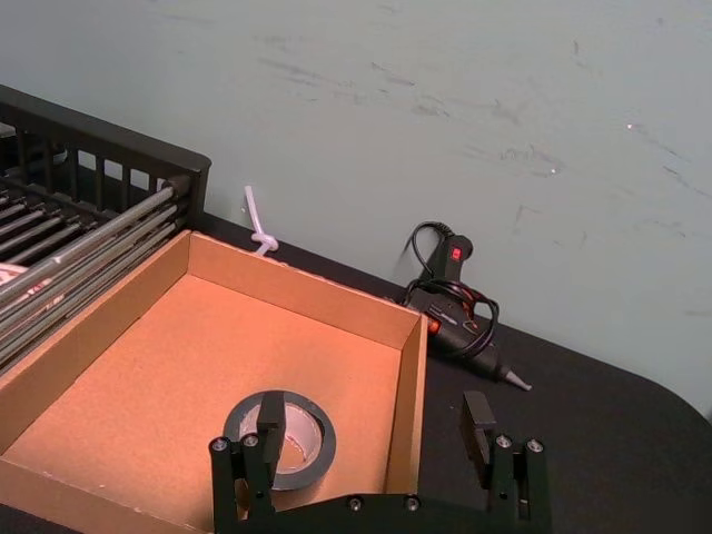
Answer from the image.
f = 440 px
### Find the silver tape. Give the pixel, then the depth in cm. If it isn't there, say 'skip'.
323,434, 23.8 centimeters

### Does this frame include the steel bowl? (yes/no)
no

### Along the viewing direction, how far away is the point at 199,136?
Close to 41.9 centimeters.

